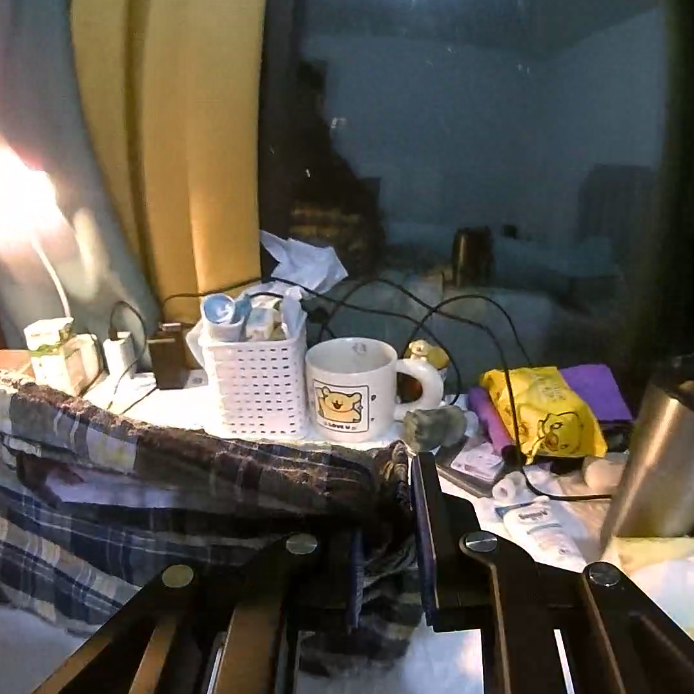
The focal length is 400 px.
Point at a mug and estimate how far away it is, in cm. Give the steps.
Location: (351, 373)
Opposite edges: (308, 394), (442, 380)
Size in the image = √((442 - 308)² + (394 - 380)²) = 135 px
True size ≈ 13.8 cm
Distance = focal length · true size / size in the image = 400 · 13.8 / 135 = 40.9 cm
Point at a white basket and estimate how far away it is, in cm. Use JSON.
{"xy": [257, 381], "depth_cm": 37.3}
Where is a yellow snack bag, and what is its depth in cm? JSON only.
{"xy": [555, 419], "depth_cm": 33.9}
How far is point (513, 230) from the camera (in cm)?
52.4
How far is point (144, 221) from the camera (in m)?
0.383
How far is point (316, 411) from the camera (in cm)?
40.8
